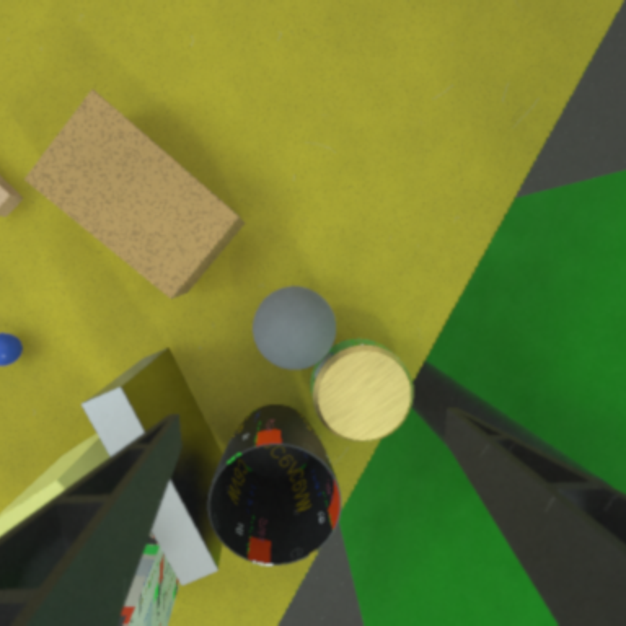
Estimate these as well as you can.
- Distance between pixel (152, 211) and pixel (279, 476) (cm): 26
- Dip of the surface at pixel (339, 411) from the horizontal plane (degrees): 0
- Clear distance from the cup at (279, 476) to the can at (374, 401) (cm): 1
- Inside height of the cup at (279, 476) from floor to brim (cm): 9
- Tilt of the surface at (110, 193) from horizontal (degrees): 0
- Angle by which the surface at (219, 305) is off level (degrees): 0
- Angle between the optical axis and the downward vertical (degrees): 10
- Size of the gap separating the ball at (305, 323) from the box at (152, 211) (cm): 5
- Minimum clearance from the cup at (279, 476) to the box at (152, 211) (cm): 11
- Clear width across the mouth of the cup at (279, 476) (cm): 9
